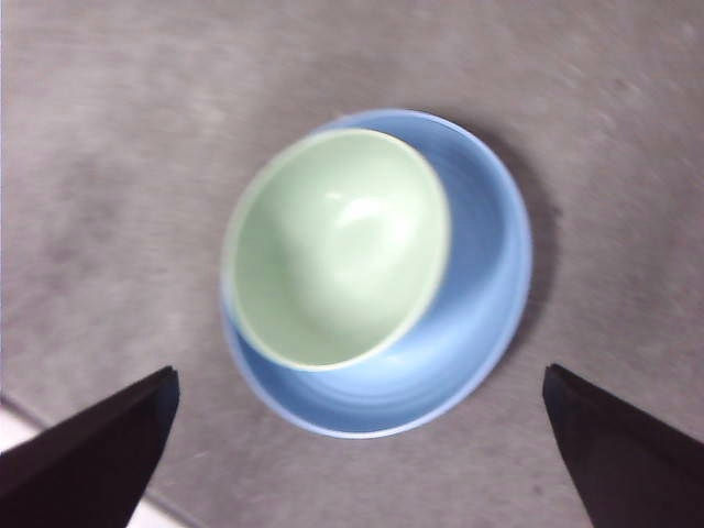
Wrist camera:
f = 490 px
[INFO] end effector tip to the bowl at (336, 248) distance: 0.213 m
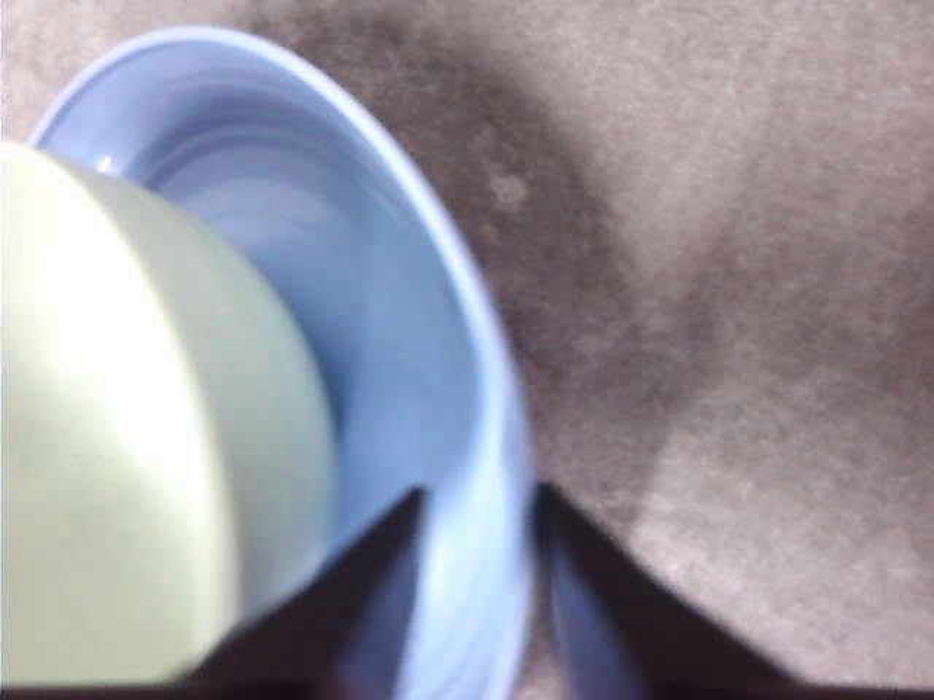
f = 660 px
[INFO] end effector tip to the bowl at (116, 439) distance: 0.115 m
